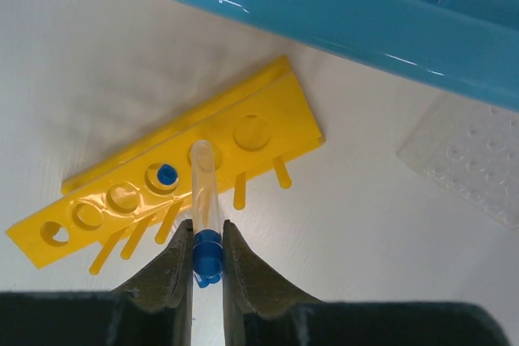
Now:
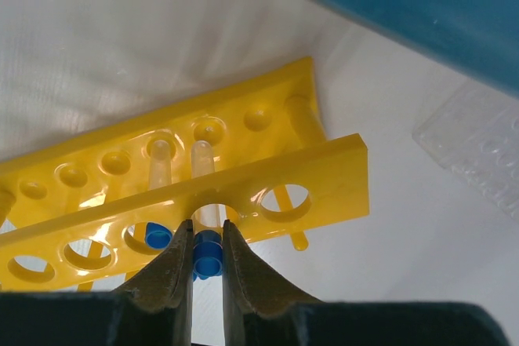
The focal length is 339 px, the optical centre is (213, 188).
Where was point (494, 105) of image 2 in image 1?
[462, 124]
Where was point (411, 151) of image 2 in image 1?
[398, 168]
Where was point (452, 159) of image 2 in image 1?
[440, 175]
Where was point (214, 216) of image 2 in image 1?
moved
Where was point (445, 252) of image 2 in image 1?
[466, 277]
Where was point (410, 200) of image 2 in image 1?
[411, 216]
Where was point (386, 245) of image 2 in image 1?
[399, 266]
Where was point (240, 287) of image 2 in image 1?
on the gripper
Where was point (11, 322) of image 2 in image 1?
on the gripper
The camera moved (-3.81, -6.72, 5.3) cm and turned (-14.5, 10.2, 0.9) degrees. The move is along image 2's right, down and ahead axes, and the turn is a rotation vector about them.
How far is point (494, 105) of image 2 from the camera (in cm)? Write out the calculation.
In image 1: (462, 124)
Lens distortion: small
Without the rotation = (462, 124) rotated by (14.5, -10.2, -0.9) degrees = (393, 38)
Disparity in x = 393 - 494 = -101 px
Pixels from centre = 393 - 213 = 180 px
Depth = (focal length × move right - pixels from centre × move ahead) / disparity = (339 × (-3.81) - 180 × 5.3) / (-101) = (-1291.59 - 954) / (-101) = -2245.59 / (-101) = 22.2 cm
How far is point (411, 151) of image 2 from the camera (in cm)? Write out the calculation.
In image 1: (398, 168)
Lens distortion: small
Without the rotation = (398, 168) rotated by (14.5, -10.2, -0.9) degrees = (331, 81)
Disparity in x = 331 - 411 = -80 px
Pixels from centre = 331 - 213 = 118 px
Depth = (focal length × move right - pixels from centre × move ahead) / disparity = (339 × (-3.81) - 118 × 5.3) / (-80) = (-1291.59 - 625.4) / (-80) = -1916.99 / (-80) = 24.0 cm
